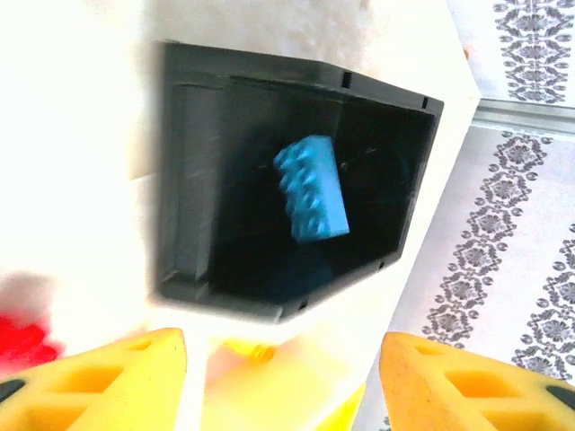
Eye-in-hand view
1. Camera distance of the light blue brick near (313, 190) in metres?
The camera is 0.227m from the light blue brick near (313, 190).
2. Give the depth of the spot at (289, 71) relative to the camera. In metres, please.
Roughly 0.142m.
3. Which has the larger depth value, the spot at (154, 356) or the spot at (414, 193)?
The spot at (414, 193).
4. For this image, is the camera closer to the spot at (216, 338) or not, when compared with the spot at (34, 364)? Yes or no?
no
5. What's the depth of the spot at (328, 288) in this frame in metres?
Estimated at 0.204m.
